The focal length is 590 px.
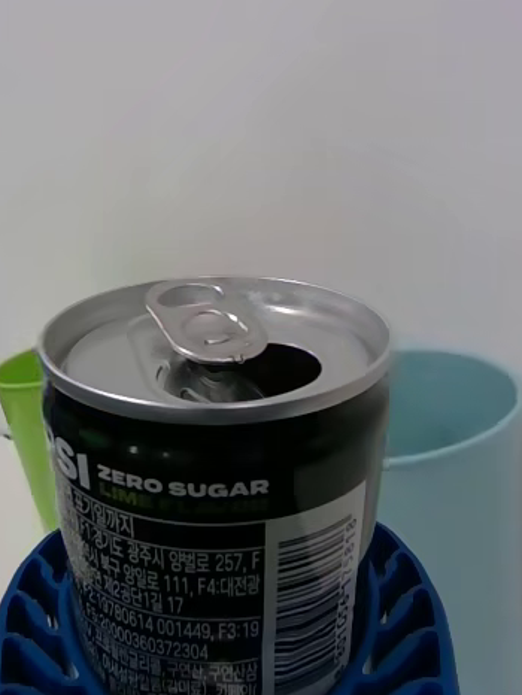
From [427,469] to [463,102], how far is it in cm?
23.0

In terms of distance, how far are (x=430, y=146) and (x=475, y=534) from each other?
242 millimetres

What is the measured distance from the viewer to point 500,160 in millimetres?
370

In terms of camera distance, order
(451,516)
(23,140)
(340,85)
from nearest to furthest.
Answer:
(451,516), (340,85), (23,140)

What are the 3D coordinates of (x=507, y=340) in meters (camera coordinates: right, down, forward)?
(0.165, -0.005, 0.406)

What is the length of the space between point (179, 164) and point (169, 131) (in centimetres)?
3.0

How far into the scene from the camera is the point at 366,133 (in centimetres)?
41.4

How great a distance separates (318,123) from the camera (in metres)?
0.433

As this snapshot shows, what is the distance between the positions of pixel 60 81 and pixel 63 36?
0.043 metres

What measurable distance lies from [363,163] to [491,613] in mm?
299

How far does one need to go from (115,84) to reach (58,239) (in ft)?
0.703

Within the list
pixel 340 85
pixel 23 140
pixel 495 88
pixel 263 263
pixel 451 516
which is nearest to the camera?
pixel 451 516

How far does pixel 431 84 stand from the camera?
0.378m

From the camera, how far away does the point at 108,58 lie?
0.536 metres

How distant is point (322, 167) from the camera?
1.453ft

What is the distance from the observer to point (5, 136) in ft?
2.225

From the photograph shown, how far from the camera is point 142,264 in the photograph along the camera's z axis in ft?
1.990

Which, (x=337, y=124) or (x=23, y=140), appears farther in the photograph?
(x=23, y=140)

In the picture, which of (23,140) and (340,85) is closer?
(340,85)

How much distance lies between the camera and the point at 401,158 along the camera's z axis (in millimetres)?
405

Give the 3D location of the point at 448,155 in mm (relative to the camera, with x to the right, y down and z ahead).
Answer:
(121, -125, 387)

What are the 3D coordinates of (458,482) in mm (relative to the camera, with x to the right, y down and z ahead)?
(99, 68, 305)

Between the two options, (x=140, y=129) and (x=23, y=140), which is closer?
(x=140, y=129)
